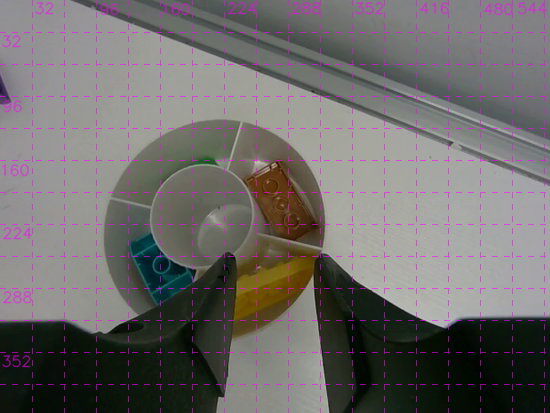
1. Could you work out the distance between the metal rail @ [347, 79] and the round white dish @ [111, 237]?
Around 0.276 m.
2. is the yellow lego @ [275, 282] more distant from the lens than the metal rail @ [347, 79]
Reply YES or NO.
NO.
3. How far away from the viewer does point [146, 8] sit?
About 0.407 m.
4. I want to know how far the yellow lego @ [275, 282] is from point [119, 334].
Estimated: 0.175 m.
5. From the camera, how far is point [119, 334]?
Maybe 0.067 m.
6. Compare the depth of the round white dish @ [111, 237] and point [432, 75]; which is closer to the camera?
Closer: the round white dish @ [111, 237]
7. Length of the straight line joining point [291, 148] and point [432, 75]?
Around 0.209 m, point to point.
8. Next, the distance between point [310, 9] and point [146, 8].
Looks like 0.196 m.
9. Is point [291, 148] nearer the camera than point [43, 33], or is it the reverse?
Point [291, 148] is the nearer one.
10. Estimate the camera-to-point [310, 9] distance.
The camera is 0.350 m from point [310, 9].
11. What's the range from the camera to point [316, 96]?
Point [316, 96] sits about 0.347 m away.
